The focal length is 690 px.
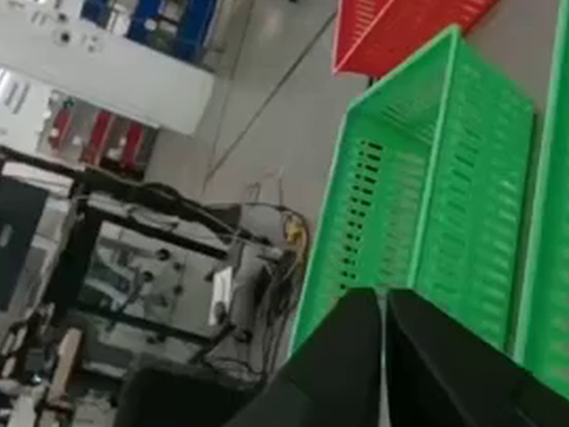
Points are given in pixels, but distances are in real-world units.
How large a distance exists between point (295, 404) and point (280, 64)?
3.25 m

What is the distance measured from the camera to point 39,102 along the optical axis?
422.1 cm

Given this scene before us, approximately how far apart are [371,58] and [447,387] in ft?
1.41

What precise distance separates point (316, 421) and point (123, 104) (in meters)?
4.40

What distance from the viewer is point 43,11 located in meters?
4.06

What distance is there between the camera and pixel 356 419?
0.07 metres

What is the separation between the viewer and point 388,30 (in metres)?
0.45

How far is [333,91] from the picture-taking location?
2592 mm

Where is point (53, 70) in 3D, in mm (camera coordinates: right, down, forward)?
(-1370, -854, 4131)

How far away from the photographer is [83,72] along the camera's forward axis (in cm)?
418.3

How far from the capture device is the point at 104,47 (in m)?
4.19

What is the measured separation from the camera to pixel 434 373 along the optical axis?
0.07 m

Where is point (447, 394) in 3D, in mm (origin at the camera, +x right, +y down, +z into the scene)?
(17, 19, 70)

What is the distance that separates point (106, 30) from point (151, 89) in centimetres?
43.7

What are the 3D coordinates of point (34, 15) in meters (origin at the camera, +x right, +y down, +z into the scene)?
(-1.458, -1.162, 4.051)

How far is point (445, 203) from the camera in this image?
0.29 m
